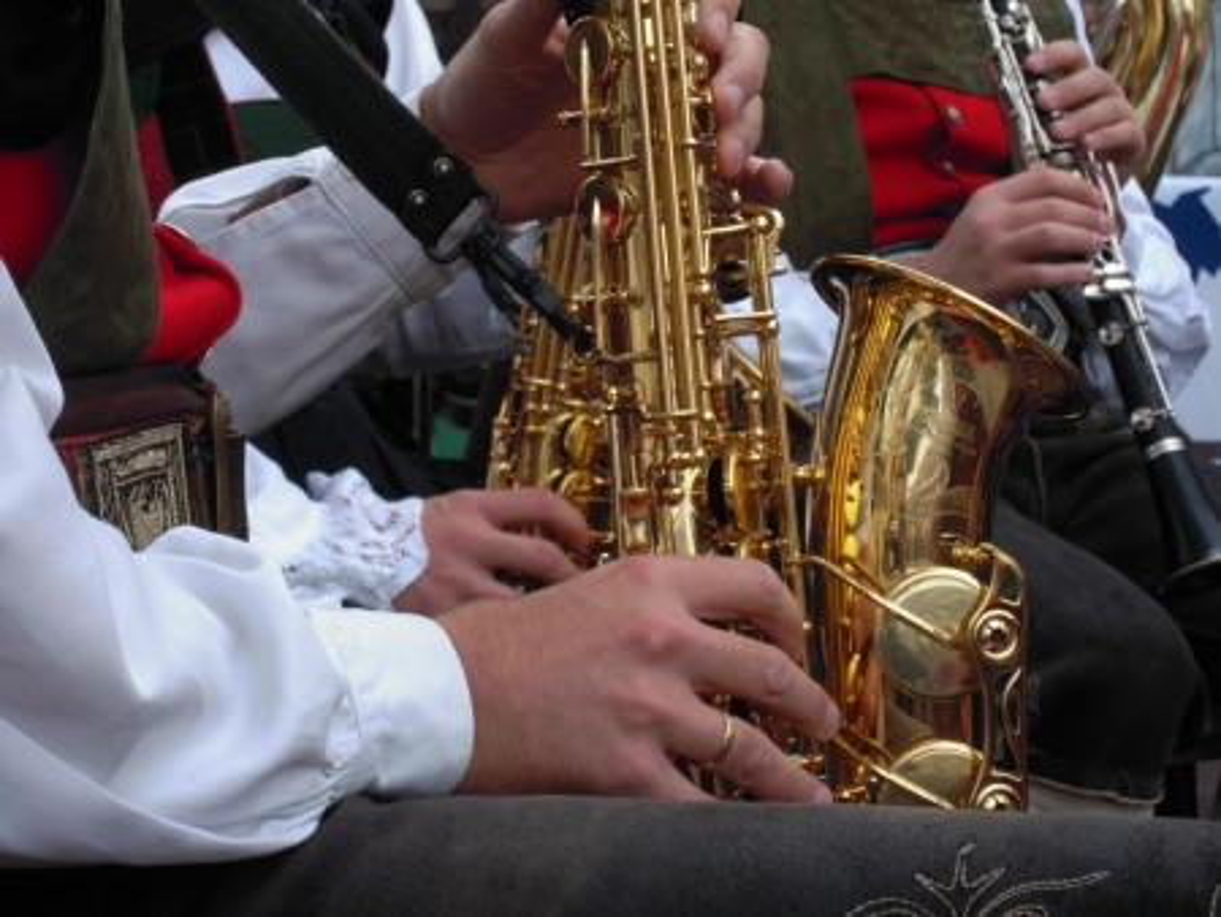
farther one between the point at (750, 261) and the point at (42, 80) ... the point at (750, 261)
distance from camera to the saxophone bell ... 4.3 feet
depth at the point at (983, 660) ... 4.1 feet
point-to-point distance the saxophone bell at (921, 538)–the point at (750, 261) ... 0.6 feet
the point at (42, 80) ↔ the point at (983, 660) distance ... 1.8 feet
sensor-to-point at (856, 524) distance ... 4.2 feet
